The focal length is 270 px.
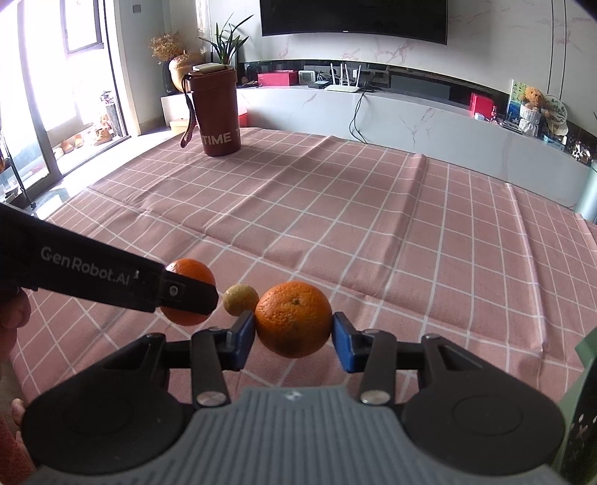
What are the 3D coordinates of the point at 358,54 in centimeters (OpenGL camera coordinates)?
(40.6, 125.5, -142.8)

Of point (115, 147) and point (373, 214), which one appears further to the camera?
point (115, 147)

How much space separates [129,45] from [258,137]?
2392mm

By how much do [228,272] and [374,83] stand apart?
1.768 metres

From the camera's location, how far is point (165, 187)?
384mm

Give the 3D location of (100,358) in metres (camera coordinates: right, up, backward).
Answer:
(-0.159, -0.088, -0.177)

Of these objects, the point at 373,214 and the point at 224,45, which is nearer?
the point at 373,214

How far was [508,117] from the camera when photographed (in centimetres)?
116.1

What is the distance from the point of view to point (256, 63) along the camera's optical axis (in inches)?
70.54

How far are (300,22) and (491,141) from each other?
1353 mm

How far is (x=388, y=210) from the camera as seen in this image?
30.9 centimetres

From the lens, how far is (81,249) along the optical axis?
0.061 metres

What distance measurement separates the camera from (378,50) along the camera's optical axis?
1.346 meters

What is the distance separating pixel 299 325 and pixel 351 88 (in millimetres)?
1708

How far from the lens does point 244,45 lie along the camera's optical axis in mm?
1689

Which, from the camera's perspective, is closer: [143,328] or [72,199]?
[143,328]

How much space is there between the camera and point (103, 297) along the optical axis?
6.9cm

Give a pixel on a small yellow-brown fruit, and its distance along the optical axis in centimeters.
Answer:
(241, 299), 19.7 centimeters
